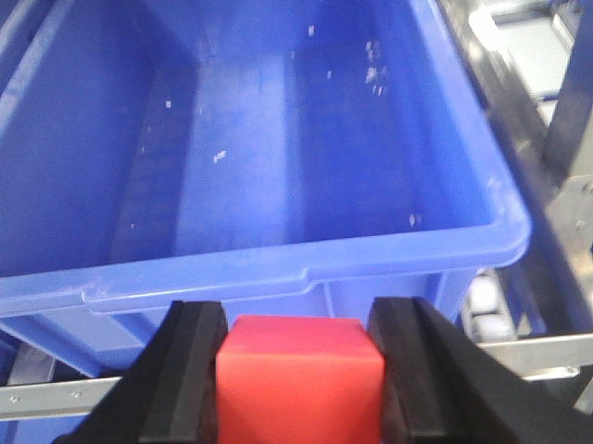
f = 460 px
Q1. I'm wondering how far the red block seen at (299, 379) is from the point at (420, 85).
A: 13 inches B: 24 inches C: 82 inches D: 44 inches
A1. A

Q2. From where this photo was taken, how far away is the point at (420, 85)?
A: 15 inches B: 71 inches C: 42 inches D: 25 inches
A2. A

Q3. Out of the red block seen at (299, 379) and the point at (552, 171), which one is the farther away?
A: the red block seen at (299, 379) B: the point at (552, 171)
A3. B

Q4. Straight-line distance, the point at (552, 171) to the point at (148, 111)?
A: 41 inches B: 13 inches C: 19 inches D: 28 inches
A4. C

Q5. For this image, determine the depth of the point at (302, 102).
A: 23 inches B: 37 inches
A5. A

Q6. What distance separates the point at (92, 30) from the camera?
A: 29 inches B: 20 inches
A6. B

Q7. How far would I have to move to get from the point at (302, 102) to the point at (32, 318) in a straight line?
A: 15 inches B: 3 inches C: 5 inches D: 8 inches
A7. A

